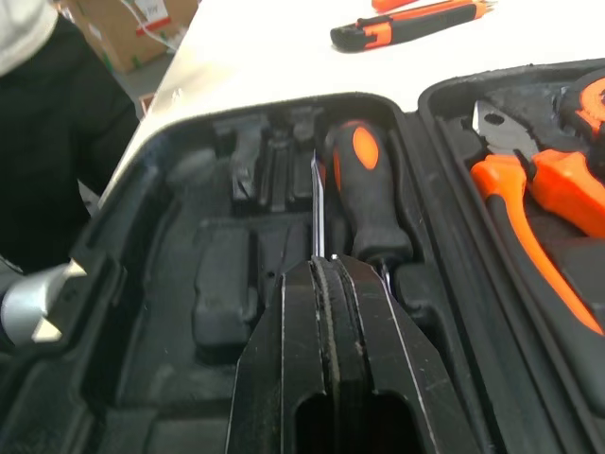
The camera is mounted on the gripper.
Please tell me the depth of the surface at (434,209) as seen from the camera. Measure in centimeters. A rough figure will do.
about 14cm
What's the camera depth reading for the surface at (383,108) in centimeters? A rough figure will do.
about 20cm
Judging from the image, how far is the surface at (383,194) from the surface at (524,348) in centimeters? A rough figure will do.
about 7cm
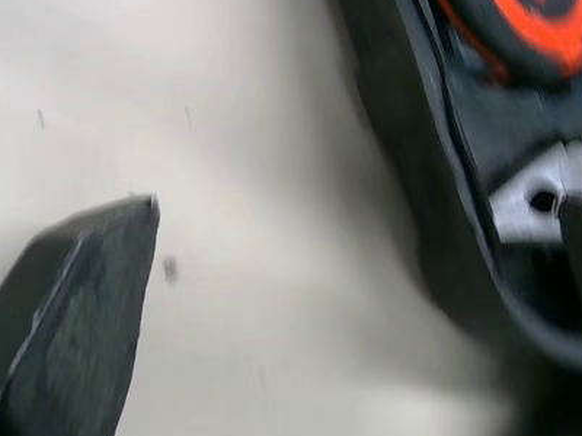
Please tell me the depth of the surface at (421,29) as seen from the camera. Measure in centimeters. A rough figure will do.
about 12cm
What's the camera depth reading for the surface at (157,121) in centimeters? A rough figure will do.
about 11cm
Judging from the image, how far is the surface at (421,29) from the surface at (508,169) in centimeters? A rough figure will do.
about 4cm
